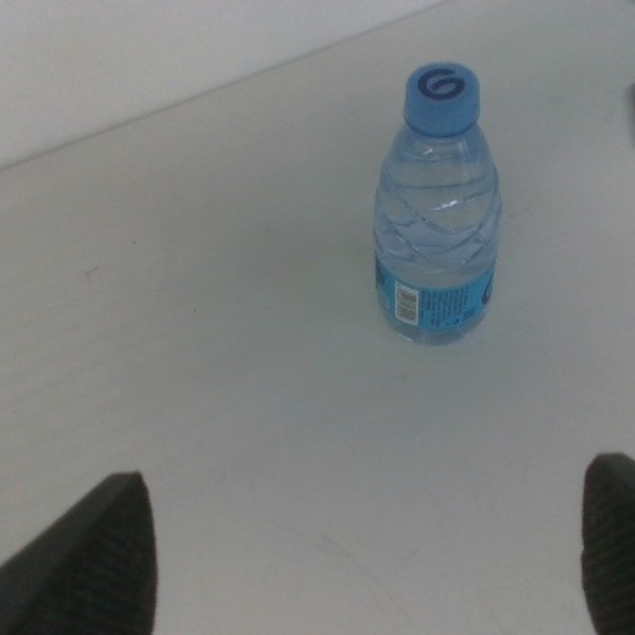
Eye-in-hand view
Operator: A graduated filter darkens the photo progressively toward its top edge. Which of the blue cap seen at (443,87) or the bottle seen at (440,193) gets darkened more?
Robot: the blue cap
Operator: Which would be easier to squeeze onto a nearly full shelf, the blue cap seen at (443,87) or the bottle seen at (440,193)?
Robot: the blue cap
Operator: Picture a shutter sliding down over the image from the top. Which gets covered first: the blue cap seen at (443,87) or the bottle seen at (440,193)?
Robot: the blue cap
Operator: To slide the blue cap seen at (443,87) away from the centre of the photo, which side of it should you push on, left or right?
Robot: left
